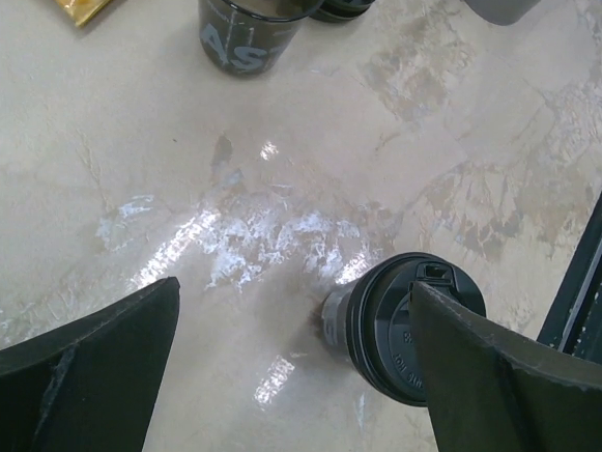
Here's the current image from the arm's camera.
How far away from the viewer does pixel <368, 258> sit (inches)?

13.3in.

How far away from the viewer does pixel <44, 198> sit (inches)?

10.7in.

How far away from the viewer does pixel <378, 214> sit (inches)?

13.8in.

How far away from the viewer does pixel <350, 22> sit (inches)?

15.1in.

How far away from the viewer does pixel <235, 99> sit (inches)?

13.0in.

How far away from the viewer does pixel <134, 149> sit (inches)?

11.7in.

